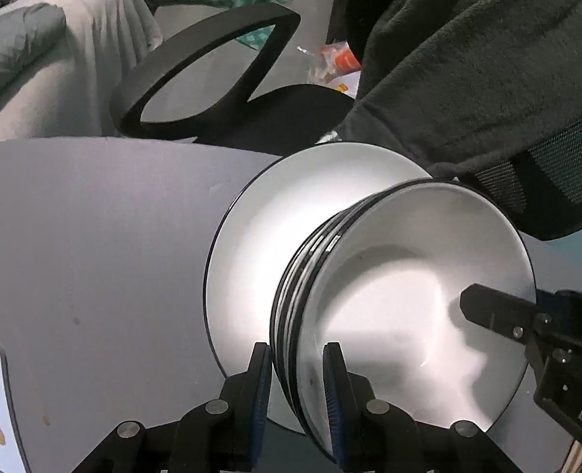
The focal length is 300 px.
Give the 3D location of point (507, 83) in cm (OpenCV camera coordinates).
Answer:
(26.3, -20.2, 25.4)

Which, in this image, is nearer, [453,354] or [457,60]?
[453,354]

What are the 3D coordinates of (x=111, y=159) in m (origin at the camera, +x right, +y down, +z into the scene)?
(-0.132, -0.061, 0.184)

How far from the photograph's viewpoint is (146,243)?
7.19 inches

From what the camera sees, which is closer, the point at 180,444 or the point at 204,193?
the point at 180,444

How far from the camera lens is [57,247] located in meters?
0.17

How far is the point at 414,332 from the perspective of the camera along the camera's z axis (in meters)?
0.13

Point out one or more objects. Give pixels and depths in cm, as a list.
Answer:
- wide white plate [278, 220]: 15.7 cm
- matte grey table [95, 249]: 17.5 cm

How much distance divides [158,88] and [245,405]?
1.041ft

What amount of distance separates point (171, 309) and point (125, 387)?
7.1 centimetres

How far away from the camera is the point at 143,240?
0.598 ft

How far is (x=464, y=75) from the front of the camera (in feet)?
0.95

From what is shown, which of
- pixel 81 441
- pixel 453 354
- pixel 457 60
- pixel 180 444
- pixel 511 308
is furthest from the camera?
pixel 457 60

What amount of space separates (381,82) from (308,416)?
437 mm

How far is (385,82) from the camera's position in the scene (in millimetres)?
376

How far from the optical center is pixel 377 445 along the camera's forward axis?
60 mm

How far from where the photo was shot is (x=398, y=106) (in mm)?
392

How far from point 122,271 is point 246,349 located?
10.6cm
